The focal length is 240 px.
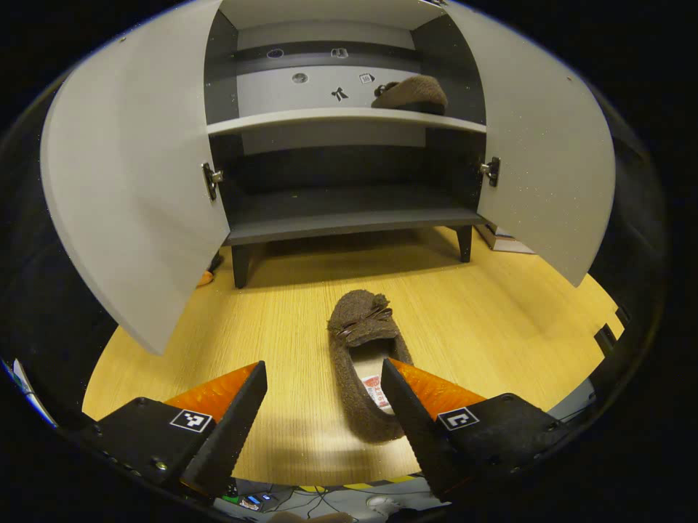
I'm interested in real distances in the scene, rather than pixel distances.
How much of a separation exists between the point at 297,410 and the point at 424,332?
20.8cm

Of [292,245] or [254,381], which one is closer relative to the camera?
[254,381]

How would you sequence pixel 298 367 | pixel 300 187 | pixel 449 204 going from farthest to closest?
pixel 300 187
pixel 449 204
pixel 298 367

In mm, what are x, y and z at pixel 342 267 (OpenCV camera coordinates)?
(-13, 14, 452)

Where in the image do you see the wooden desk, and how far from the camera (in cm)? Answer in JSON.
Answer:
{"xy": [513, 319], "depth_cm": 31.5}

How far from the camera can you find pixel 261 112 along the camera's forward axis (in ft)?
1.475

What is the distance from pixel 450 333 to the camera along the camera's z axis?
0.305 metres

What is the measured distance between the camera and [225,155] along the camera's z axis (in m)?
0.337

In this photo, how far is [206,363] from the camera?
0.252 m

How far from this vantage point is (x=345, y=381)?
202 millimetres

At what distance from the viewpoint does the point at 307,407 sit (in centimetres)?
21.4

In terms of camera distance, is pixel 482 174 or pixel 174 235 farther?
pixel 482 174

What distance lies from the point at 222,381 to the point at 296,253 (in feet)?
1.351

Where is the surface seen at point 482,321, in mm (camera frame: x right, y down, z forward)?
(218, 107, 320)

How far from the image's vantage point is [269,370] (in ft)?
0.838

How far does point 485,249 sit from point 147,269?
0.629m

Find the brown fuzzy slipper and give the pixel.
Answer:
(366, 367)

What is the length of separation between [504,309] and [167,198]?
0.512 metres

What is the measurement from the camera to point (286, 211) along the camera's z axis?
16.24 inches
